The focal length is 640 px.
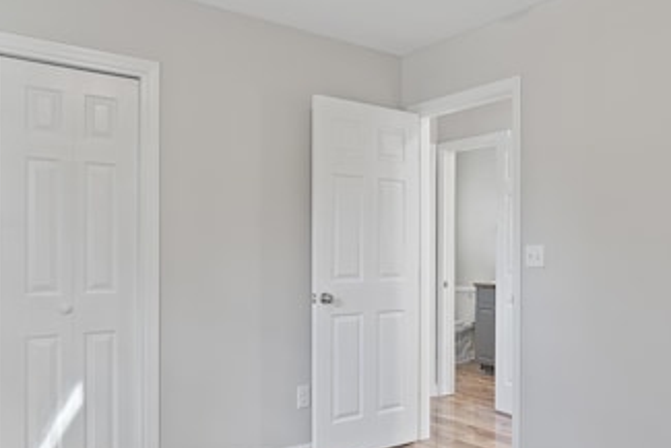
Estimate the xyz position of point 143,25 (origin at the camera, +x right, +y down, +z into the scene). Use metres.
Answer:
(-0.92, -0.95, 3.20)

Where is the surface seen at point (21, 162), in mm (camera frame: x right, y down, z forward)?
(-1340, -260, 2842)

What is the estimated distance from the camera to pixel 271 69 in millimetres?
3600

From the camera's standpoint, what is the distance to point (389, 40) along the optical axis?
12.8 feet

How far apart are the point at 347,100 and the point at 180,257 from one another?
4.62 ft

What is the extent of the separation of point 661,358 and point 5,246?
284 centimetres

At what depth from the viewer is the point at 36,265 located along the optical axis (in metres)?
2.86

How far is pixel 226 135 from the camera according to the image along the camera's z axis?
3416 millimetres

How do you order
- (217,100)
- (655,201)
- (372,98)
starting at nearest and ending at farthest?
(655,201) < (217,100) < (372,98)

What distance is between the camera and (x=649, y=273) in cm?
276

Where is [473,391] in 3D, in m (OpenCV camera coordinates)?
(1.18, 1.43, 5.39)

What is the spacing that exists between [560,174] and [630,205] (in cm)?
40

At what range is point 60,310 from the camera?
115 inches

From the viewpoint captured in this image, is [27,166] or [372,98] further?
[372,98]

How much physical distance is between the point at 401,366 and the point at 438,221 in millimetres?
1573

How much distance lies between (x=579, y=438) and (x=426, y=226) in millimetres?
1552

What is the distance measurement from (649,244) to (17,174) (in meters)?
2.74

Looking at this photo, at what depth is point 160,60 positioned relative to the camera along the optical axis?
323 cm

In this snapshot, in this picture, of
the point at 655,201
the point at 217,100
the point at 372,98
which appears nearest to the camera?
the point at 655,201

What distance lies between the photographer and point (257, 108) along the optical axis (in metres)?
3.54

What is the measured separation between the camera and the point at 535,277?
323 centimetres

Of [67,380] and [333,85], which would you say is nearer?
[67,380]

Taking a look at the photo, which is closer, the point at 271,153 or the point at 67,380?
the point at 67,380
